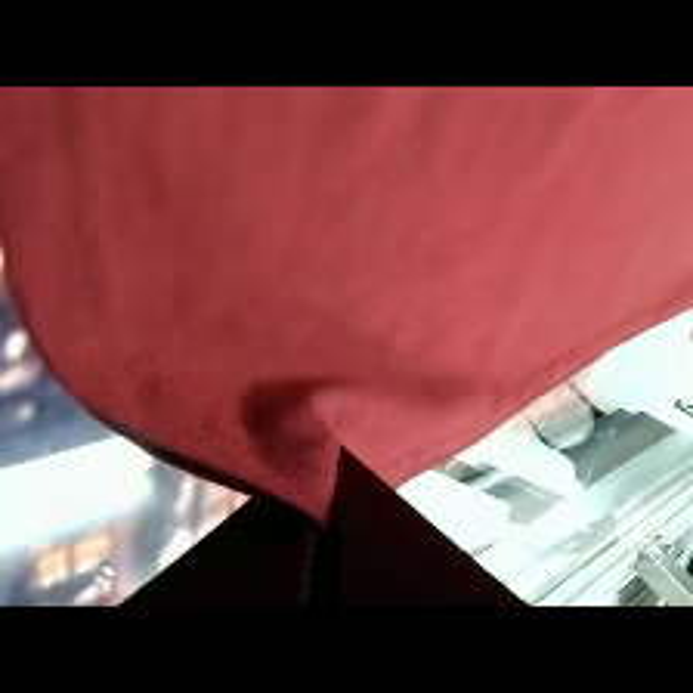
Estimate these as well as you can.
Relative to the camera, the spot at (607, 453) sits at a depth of 39.7 cm.
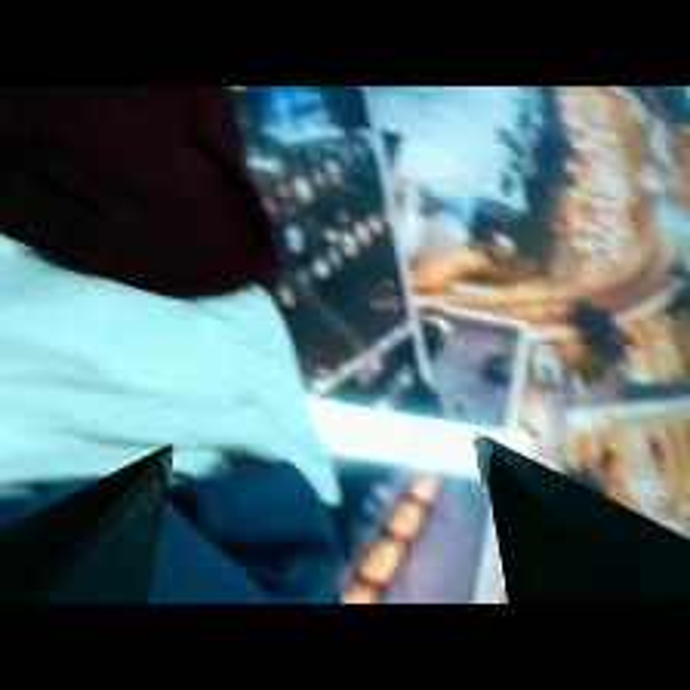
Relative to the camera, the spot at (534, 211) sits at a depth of 51.6 cm.
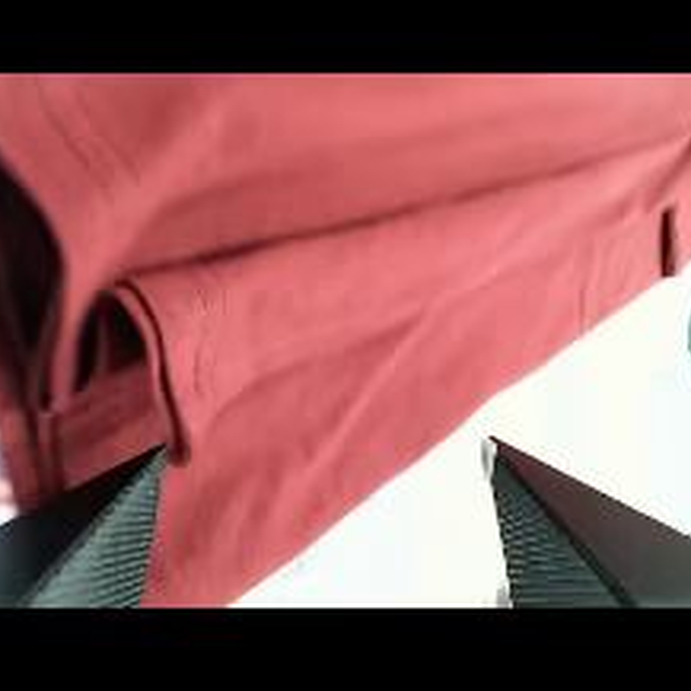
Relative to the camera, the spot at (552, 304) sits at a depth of 39.9 cm.
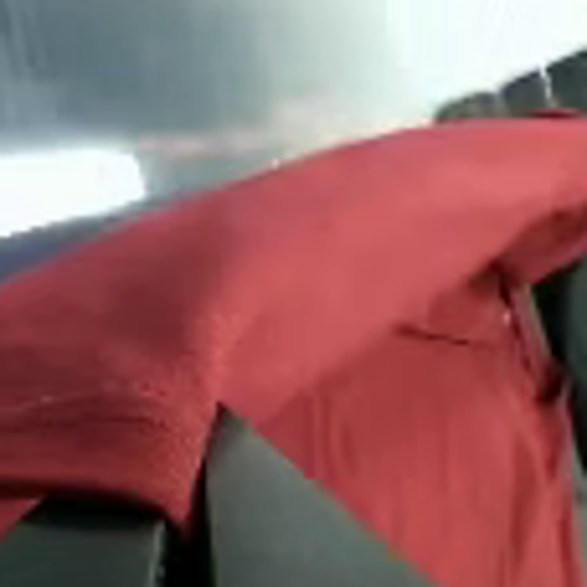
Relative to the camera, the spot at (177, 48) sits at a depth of 41.3 cm.
